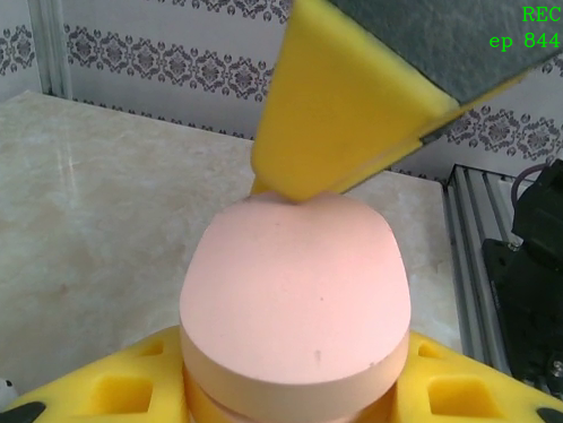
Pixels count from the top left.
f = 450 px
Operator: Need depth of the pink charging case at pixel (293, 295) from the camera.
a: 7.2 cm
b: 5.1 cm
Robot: a
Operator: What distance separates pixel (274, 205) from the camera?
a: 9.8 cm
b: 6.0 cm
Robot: a
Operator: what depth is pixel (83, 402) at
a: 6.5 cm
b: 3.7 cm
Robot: a
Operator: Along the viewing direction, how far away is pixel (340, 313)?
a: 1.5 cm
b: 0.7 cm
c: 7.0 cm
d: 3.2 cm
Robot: c
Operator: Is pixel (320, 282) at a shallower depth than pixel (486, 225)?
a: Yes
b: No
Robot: a
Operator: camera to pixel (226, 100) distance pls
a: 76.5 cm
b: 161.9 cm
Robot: a
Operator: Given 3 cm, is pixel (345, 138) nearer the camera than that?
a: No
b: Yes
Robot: a
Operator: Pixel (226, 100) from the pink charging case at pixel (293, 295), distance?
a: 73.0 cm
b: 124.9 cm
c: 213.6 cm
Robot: a
